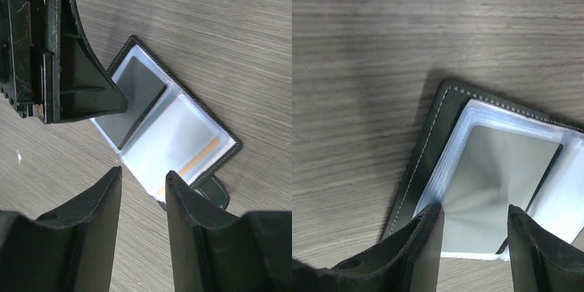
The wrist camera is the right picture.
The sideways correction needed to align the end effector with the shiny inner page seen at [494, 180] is 1 cm to the right.
